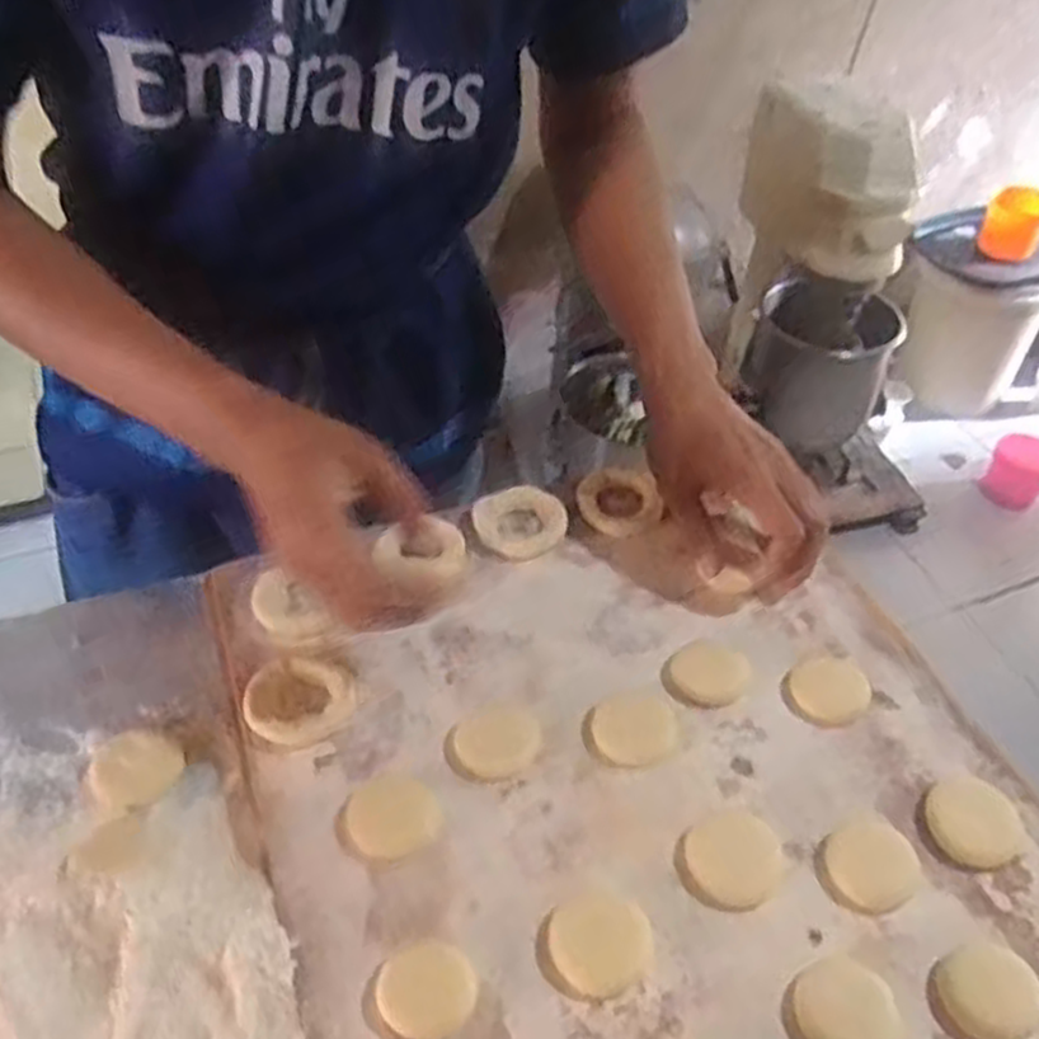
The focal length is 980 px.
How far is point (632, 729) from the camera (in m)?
0.586
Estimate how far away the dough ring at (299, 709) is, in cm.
60.2
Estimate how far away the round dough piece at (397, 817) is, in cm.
54.6
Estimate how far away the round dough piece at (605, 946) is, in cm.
49.4
